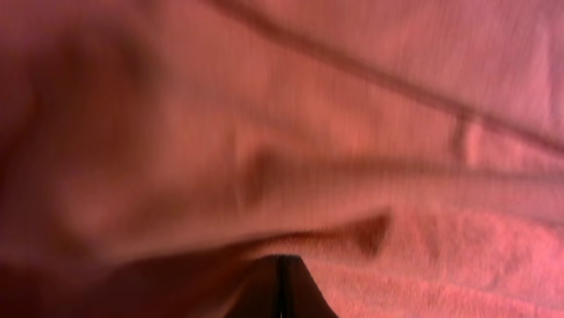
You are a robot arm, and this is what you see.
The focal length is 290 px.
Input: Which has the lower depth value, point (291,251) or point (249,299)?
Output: point (249,299)
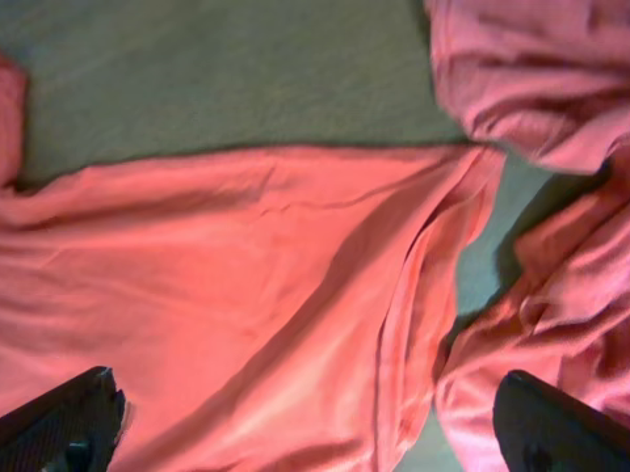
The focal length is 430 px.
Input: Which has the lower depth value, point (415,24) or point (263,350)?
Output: point (415,24)
